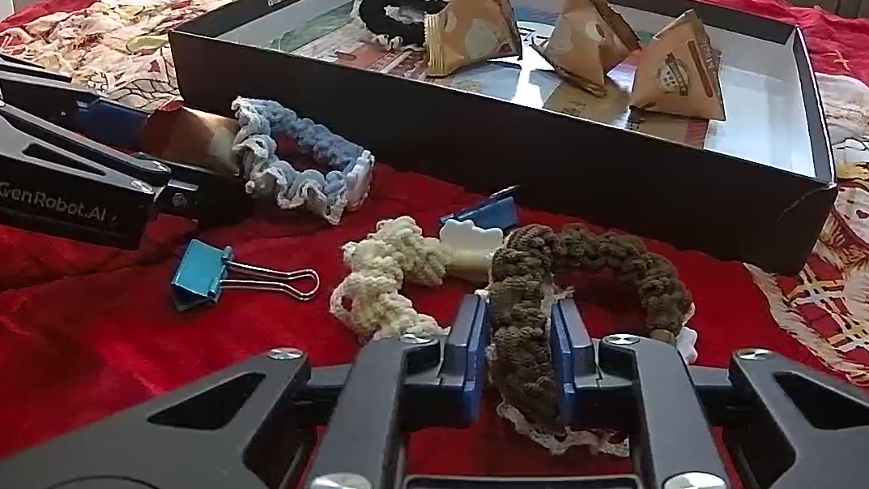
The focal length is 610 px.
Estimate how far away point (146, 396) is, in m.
0.136
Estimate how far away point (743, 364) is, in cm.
8.2
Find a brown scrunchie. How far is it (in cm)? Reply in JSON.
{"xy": [534, 254], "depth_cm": 16.1}
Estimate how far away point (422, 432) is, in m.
0.142
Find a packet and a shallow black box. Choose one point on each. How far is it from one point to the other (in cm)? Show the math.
Packet: at (675, 78), depth ≈ 28.9 cm
Shallow black box: at (756, 199), depth ≈ 20.3 cm
Offset across the image ≈ 5.5 cm
Depth offset = 28.9 - 20.3 = 8.6 cm
Distance = sqrt(offset across the image^2 + depth offset^2) = sqrt(5.5^2 + 8.6^2) = 10.2 cm
